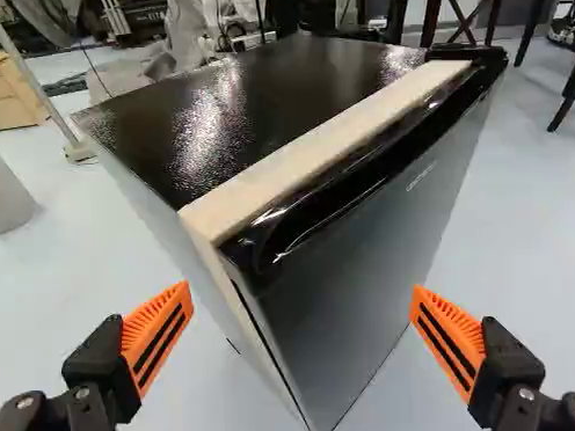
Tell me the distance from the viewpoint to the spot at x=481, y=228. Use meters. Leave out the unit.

1.121

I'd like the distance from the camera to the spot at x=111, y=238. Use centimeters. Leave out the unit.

137.2

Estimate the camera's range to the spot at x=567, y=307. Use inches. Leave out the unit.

32.8

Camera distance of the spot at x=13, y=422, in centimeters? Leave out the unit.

9.2

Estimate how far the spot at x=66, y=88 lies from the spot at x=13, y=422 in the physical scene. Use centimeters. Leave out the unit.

504.1

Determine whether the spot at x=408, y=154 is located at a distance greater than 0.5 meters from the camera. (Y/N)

N

